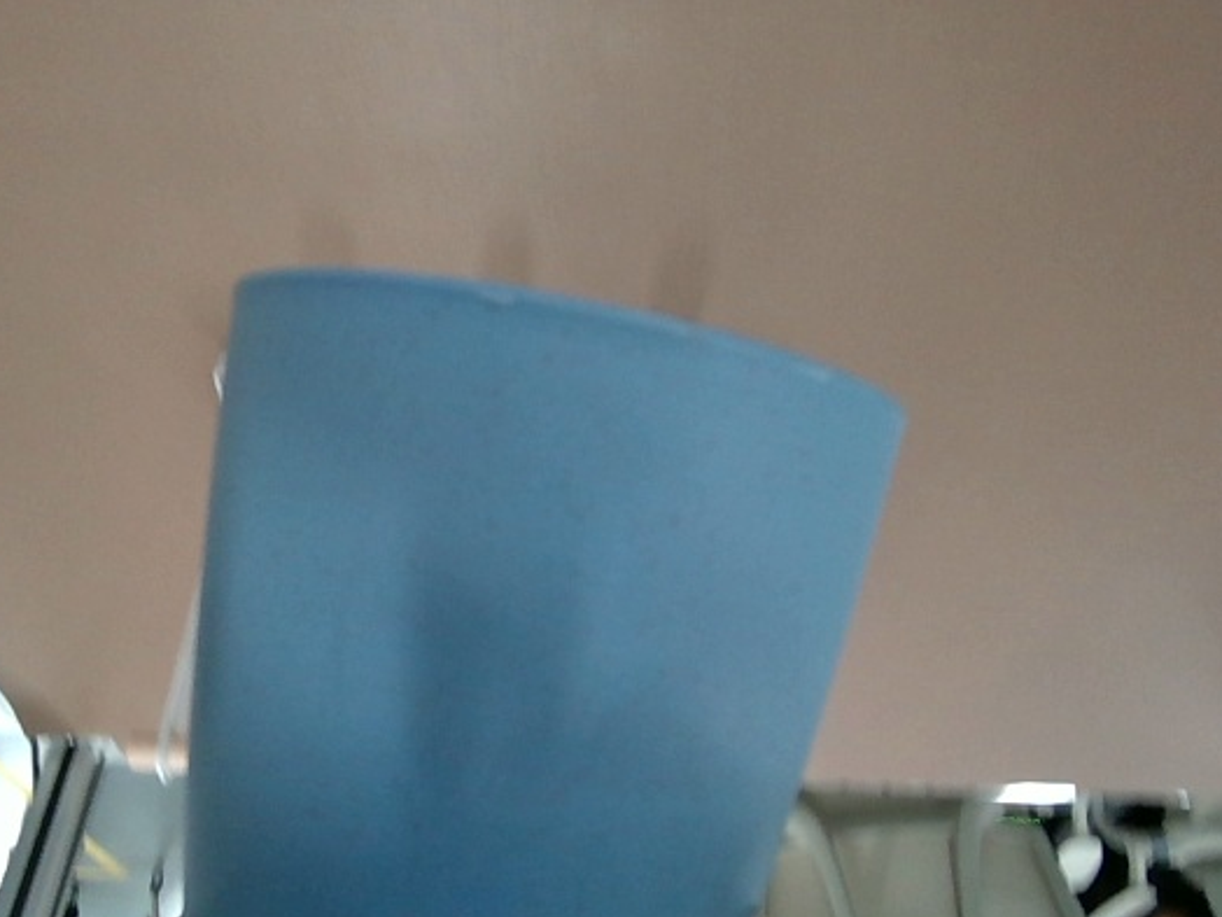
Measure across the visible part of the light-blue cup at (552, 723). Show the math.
Actual size ~ 6.6 cm
Edge pixels: (197, 681), (806, 754)
Apparent size = sqrt((806 - 197)**2 + (754 - 681)**2) = 613 px
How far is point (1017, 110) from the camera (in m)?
0.310
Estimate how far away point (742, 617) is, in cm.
8.5
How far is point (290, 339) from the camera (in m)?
0.079
